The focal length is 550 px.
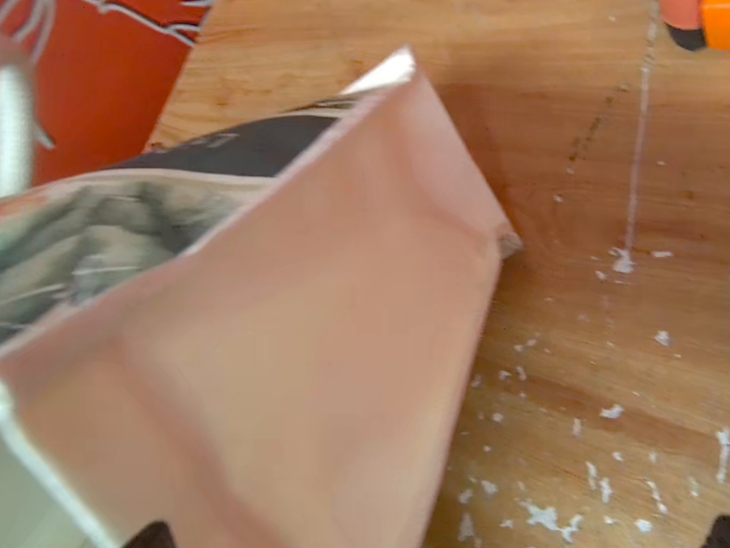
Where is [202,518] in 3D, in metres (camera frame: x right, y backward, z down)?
(-0.038, -0.143, 0.055)

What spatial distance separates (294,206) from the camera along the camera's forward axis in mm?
192

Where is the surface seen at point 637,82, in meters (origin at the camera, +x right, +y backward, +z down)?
(0.172, -0.316, -0.113)

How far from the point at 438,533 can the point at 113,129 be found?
1.869 ft

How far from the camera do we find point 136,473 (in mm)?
131

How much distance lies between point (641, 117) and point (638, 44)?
0.051 m

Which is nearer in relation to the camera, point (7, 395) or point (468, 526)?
point (7, 395)

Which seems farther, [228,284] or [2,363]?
[228,284]

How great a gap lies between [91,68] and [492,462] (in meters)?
0.595

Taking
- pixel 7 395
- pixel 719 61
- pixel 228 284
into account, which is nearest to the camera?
pixel 7 395

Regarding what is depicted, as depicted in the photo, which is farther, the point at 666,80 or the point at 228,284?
the point at 666,80

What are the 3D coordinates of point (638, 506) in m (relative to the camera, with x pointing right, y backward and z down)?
(0.134, -0.254, 0.105)

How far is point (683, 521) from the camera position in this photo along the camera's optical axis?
0.241m

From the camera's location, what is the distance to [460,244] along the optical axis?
29.1 centimetres

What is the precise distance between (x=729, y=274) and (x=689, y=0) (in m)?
0.137

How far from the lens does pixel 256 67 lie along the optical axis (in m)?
0.586

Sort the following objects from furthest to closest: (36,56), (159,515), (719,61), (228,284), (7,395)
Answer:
(36,56), (719,61), (228,284), (159,515), (7,395)

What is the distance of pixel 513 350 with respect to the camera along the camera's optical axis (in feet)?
1.039

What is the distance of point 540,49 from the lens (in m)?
0.368

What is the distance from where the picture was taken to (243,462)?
0.156 metres

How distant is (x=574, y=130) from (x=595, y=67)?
1.74 inches

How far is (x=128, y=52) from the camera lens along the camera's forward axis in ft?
2.204

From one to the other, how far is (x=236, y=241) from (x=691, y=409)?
0.742 feet
